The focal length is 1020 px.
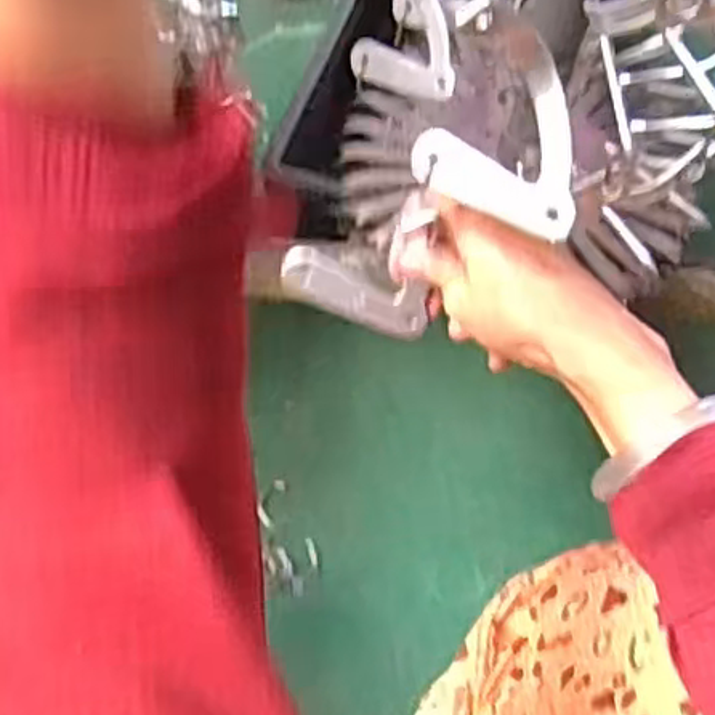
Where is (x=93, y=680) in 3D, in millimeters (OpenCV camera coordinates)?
(-46, 56, 187)

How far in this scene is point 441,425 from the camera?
0.816 m

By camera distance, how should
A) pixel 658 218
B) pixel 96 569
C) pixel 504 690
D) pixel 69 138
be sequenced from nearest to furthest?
pixel 69 138
pixel 96 569
pixel 504 690
pixel 658 218

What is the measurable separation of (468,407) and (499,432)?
0.101ft

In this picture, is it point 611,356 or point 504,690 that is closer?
point 611,356

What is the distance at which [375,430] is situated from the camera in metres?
0.816

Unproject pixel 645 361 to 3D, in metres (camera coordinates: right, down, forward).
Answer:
(0.111, 0.002, 0.392)

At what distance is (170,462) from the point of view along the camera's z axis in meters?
0.186

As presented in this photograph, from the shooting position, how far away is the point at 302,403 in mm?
810

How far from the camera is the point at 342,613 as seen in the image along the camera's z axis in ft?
2.511

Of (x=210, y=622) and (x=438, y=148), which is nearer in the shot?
(x=210, y=622)

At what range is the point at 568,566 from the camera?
0.540 metres

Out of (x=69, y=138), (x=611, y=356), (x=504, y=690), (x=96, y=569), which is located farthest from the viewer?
(x=504, y=690)

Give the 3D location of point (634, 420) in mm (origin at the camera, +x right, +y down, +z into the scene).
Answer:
(106, 24, 389)

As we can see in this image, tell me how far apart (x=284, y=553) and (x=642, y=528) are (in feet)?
1.416

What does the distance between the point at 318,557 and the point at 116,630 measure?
59.8cm

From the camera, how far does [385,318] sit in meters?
0.498

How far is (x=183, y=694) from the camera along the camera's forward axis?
0.195m

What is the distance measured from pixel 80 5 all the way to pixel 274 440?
2.152 feet

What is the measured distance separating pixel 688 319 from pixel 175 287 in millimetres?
602

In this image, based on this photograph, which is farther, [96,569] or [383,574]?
[383,574]

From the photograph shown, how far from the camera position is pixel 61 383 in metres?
0.168

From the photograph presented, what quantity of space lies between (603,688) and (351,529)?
0.330 m
